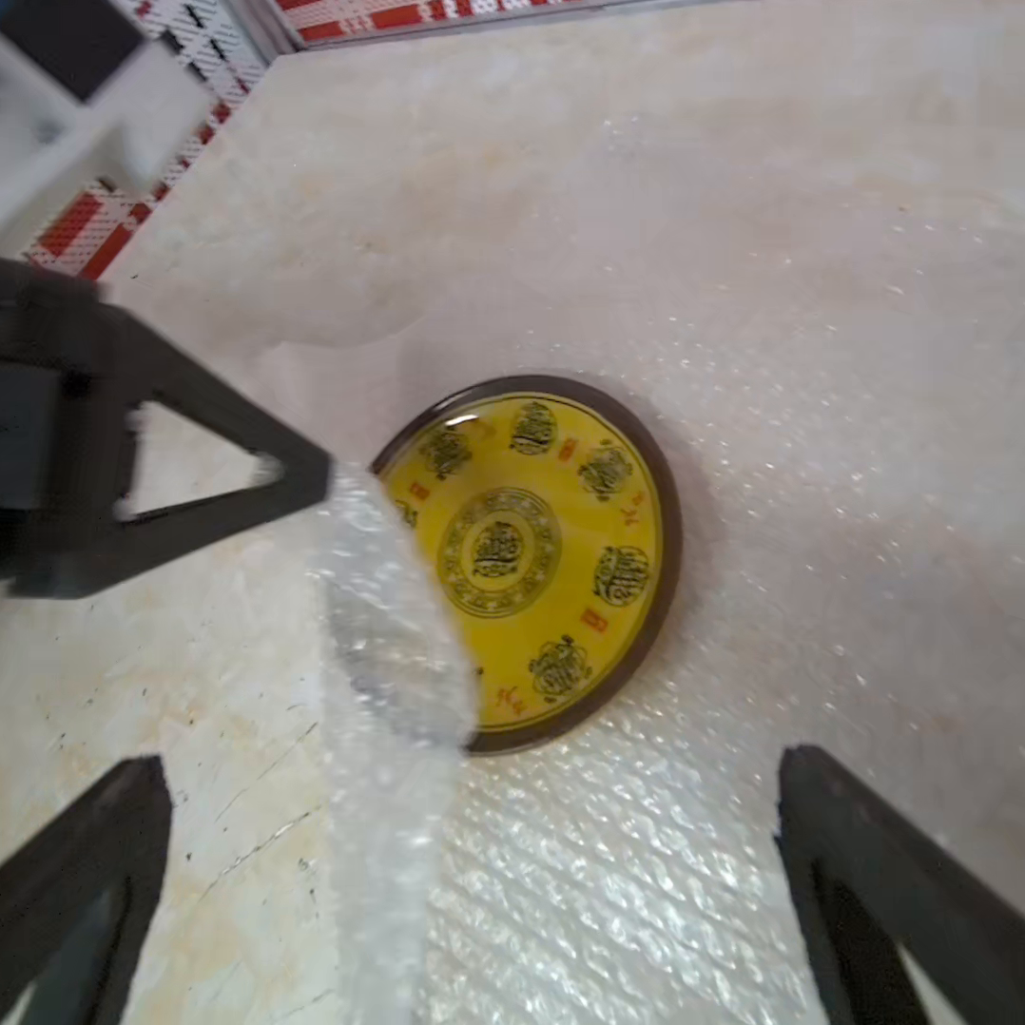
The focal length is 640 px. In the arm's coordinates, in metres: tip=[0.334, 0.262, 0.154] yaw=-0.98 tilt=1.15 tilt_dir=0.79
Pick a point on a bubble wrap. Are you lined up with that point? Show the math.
Bubble wrap: at (590, 880)
Spot straight below the gripper: (646, 895)
Error right in the image ≈ -0.017 m
Error up in the image ≈ 0.004 m
Image right, in the arm's axes = (cos(yaw), sin(yaw)) = (cos(-0.98), sin(-0.98)) = (0.557, -0.830)
Image up, in the arm's axes = (-sin(yaw), cos(yaw)) = (0.830, 0.557)
Move = error right × image right + error up × image up = -0.017 × (0.557, -0.830) + 0.004 × (0.830, 0.557) = (-0.006, 0.016) m
New position = tip + move = (0.334, 0.262) + (-0.006, 0.016) = (0.328, 0.278) m
Distance to move = √((-0.006)² + 0.016²) = 0.017 m
Lined up (within 0.02 m)? 0.017 < 0.02, so yes
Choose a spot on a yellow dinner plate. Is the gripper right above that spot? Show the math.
Yellow dinner plate: at (540, 565)
Spot straight below the gripper: (646, 895)
Error right in the image ≈ -0.024 m
Error up in the image ≈ 0.106 m
Image right, in the arm's axes = (cos(yaw), sin(yaw)) = (cos(-0.98), sin(-0.98)) = (0.557, -0.830)
Image up, in the arm's axes = (-sin(yaw), cos(yaw)) = (0.830, 0.557)
Move = error right × image right + error up × image up = -0.024 × (0.557, -0.830) + 0.106 × (0.830, 0.557) = (0.075, 0.079) m
New position = tip + move = (0.334, 0.262) + (0.075, 0.079) = (0.409, 0.341) m
Distance to move = √(0.075² + 0.079²) = 0.109 m
Lined up (within 0.02 m)? 0.109 ≥ 0.02, so no
